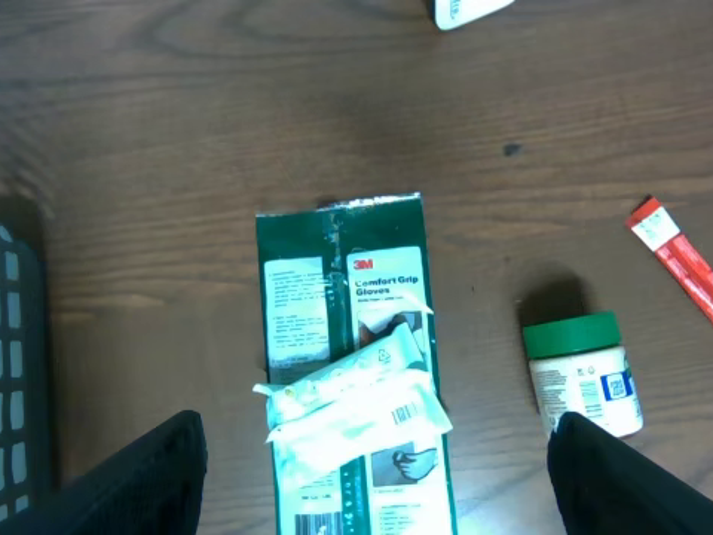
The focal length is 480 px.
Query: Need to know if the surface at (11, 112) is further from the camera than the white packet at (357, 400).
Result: yes
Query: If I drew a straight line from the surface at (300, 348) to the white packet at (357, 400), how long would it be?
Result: 64 millimetres
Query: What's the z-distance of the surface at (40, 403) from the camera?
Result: 376 millimetres
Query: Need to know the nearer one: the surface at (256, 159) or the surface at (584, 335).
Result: the surface at (584, 335)
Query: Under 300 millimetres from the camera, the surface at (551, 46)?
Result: no
